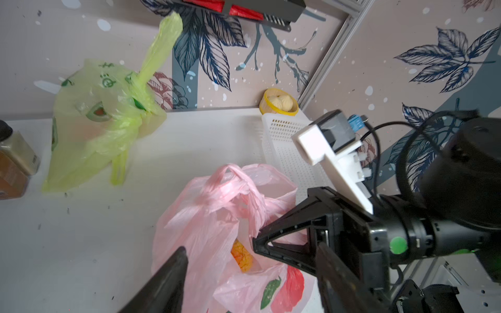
Query: Forward gap along the approach axis between gripper tips and the bag at pixel (x=107, y=110)?
a. 10 inches
b. 5 inches
Result: a.
Query: lateral delta fingertips to the bag at pixel (x=107, y=110)
a. left 10 inches
b. right 10 inches
Result: a.
Query: in the cam frame, jaws up or down toward the bag at pixel (x=107, y=110)
a. down
b. up
Result: b.
